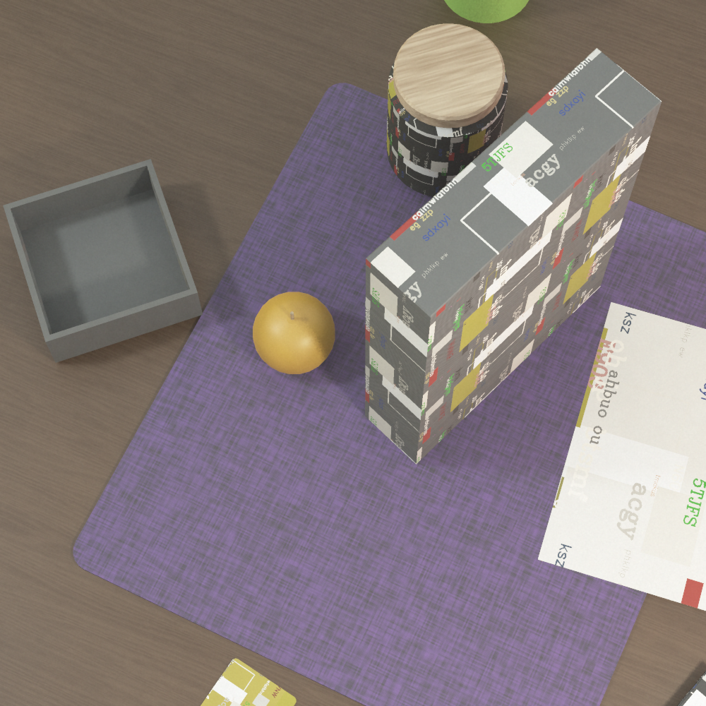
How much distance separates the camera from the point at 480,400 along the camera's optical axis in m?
1.227

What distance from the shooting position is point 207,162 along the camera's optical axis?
130.9 cm

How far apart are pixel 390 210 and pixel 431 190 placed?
36 mm

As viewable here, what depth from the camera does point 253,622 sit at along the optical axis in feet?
3.849

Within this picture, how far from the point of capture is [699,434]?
4.009 feet

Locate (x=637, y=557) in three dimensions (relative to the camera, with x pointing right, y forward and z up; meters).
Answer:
(0.204, 1.188, -0.146)

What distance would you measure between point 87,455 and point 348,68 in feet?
1.243

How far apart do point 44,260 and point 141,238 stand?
76 millimetres

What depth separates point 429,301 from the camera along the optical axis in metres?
0.956

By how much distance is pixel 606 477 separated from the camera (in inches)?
47.65

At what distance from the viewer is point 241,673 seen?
1.162 m

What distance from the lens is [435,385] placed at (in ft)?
3.553

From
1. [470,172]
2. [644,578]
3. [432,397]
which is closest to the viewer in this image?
[470,172]

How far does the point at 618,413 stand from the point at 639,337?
0.063 metres

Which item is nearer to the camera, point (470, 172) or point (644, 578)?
point (470, 172)

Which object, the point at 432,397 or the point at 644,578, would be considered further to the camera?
the point at 644,578

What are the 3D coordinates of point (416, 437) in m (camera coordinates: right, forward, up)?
(0.044, 1.161, -0.059)
